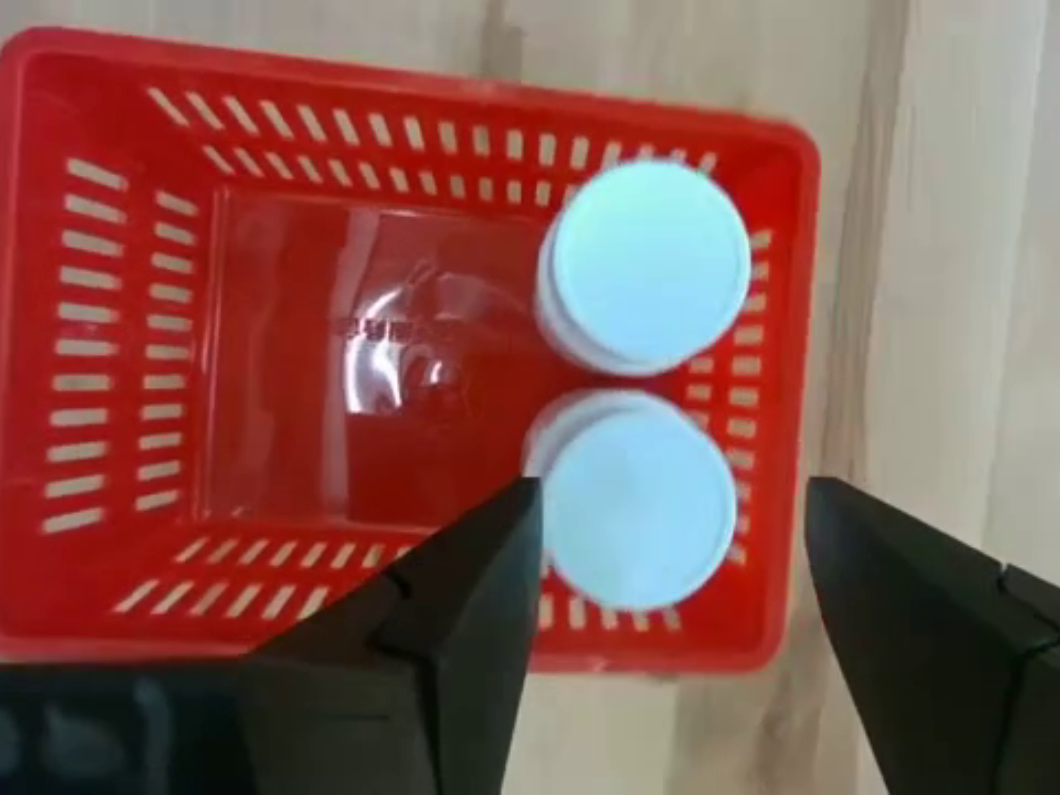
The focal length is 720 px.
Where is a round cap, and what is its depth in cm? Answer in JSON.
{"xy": [650, 239], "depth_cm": 13.2}
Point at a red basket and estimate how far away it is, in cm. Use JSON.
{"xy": [270, 372], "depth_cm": 18.2}
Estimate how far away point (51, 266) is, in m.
0.135
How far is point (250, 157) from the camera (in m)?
0.163
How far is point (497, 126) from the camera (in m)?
0.146
